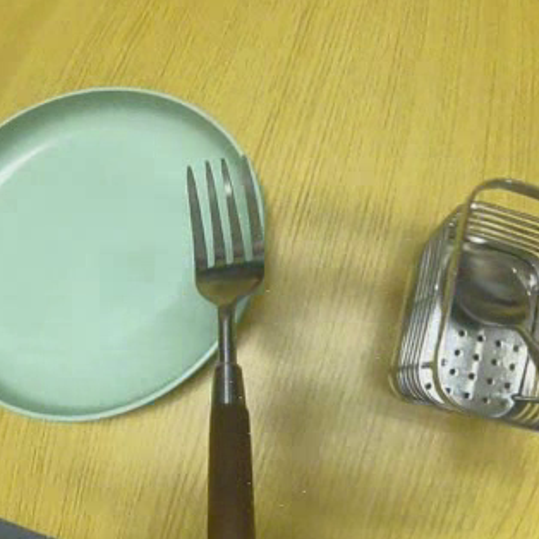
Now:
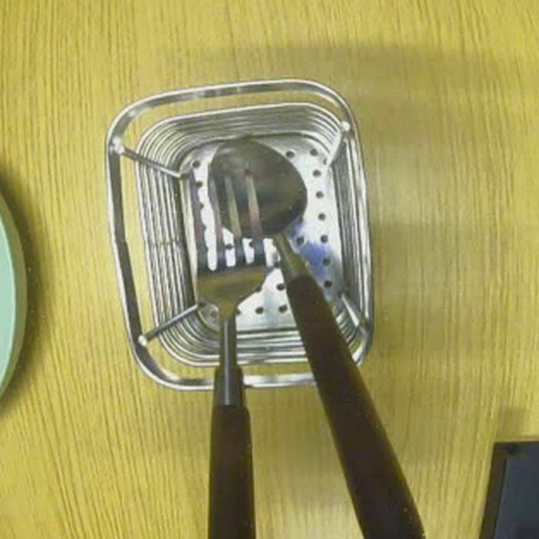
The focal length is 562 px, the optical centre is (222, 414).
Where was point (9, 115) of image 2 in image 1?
[275, 141]
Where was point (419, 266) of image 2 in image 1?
out of view
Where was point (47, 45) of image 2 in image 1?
[340, 102]
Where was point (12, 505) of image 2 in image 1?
[101, 507]
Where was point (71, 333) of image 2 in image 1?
[258, 352]
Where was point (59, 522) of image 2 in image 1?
out of view
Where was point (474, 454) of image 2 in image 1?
out of view
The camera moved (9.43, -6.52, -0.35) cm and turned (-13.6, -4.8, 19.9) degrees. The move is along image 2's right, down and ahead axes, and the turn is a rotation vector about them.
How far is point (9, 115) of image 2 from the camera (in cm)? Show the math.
In image 1: (275, 141)
Lens distortion: too large to triangulate
Depth ≈ 24.0 cm
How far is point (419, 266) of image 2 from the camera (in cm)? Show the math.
In image 1: out of view, so can't triangulate
Depth ≈ 23.5 cm
